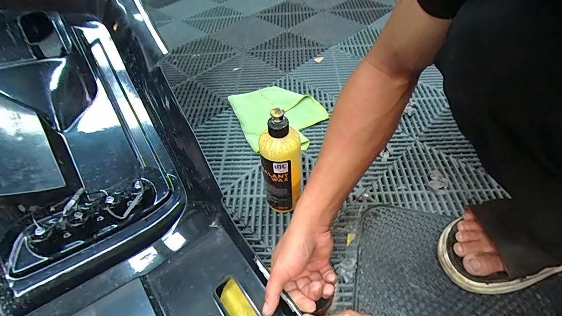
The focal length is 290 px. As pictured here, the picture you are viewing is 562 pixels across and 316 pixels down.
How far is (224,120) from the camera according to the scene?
0.704 m

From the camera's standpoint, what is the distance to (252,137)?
2.087 ft

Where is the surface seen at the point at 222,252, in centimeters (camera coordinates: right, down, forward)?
(-9.1, 14.7, 45.6)

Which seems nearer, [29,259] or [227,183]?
[29,259]

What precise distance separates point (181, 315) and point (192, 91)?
0.569 meters

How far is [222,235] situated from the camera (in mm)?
470

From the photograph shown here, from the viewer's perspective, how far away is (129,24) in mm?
579

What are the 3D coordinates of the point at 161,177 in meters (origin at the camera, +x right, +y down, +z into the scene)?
(-0.211, 0.034, 0.516)

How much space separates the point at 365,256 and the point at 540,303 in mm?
239

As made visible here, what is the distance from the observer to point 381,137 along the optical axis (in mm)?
379

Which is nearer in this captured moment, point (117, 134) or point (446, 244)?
point (446, 244)

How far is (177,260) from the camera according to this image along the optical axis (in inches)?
17.55

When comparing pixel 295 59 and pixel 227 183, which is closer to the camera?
pixel 227 183

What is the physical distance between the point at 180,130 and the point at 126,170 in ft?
0.386

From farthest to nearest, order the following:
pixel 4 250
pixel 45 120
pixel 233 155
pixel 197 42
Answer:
1. pixel 197 42
2. pixel 233 155
3. pixel 45 120
4. pixel 4 250

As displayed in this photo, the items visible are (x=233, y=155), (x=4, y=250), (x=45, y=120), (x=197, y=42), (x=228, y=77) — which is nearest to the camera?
(x=4, y=250)

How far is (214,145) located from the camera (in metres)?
0.652

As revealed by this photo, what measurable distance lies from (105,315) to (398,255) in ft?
1.394

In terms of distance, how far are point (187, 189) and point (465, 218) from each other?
0.467 meters

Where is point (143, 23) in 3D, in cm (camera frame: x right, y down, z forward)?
(-24.8, -24.2, 52.6)

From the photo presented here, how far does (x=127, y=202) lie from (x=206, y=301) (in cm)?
19.9

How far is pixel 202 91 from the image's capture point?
78.8 cm

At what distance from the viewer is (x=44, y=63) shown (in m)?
0.511
